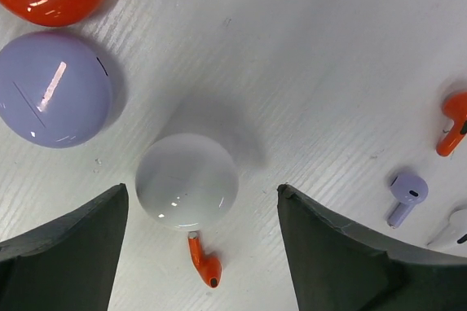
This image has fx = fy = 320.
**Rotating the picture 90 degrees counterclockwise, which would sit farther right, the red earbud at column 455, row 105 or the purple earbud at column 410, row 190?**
the purple earbud

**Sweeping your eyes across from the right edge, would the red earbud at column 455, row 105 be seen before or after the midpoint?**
before

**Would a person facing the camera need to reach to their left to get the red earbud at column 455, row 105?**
yes

